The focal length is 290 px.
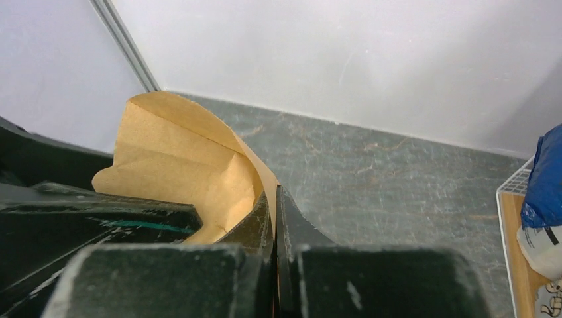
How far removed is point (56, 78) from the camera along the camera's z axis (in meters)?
0.621

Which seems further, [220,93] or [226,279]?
[220,93]

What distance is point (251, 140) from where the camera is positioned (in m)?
0.693

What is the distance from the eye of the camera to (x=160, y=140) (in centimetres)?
14.1

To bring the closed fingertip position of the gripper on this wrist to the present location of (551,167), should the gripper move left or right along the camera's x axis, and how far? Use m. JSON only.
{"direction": "right", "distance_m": 0.322}

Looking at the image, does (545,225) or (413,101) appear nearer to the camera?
(545,225)

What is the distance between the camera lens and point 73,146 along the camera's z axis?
17.2cm

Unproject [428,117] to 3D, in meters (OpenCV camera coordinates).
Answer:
(0.313, -0.088, 0.598)

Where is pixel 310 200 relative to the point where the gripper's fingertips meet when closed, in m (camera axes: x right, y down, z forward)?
(0.064, 0.065, 0.430)

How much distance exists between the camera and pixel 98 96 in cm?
72.1

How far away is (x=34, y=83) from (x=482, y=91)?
880 mm

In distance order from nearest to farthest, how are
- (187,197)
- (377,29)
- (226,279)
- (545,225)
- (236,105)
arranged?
(226,279)
(187,197)
(545,225)
(377,29)
(236,105)

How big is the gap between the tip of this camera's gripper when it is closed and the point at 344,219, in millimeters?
428

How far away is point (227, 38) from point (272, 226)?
61.9cm

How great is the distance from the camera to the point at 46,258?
0.342 feet

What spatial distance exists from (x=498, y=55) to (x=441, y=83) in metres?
0.094

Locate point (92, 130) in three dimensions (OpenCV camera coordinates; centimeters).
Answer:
(-48.2, -7.4, 72.8)

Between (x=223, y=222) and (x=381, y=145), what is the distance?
55.9cm

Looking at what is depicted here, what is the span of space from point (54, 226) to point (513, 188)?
0.655 meters

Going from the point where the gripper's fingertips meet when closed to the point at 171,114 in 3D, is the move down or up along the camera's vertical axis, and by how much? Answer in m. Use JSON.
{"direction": "up", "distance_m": 0.040}

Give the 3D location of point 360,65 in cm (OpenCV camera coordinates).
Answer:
(16.1, -18.6, 56.6)

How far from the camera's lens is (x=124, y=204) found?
0.118m

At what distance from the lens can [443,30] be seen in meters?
0.460

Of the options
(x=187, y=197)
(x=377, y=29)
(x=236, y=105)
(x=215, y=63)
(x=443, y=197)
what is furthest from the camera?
(x=236, y=105)

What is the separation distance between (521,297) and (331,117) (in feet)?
1.571

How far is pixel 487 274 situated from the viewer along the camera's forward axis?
0.463m
